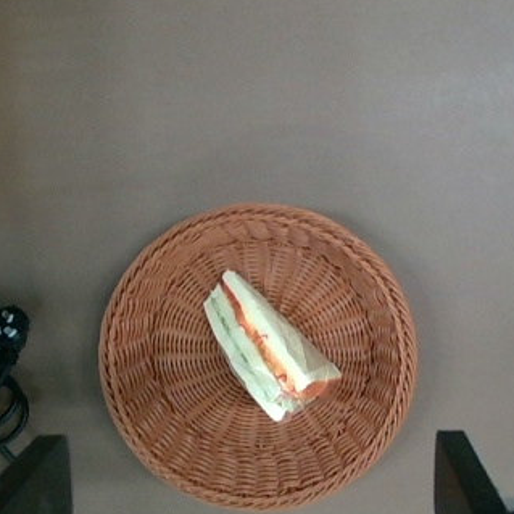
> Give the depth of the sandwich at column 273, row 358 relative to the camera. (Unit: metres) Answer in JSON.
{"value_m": 0.529}
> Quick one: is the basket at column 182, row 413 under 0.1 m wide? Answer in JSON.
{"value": false}
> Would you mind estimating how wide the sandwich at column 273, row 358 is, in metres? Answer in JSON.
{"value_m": 0.063}
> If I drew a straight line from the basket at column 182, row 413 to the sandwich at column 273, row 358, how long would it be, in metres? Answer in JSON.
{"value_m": 0.155}
